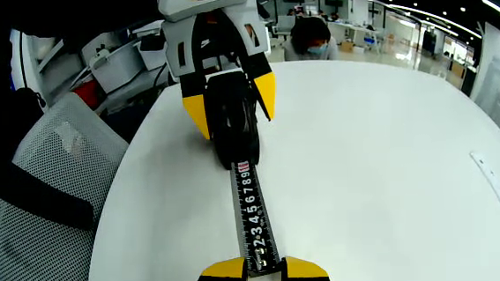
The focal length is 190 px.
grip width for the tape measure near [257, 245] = 2.4 cm
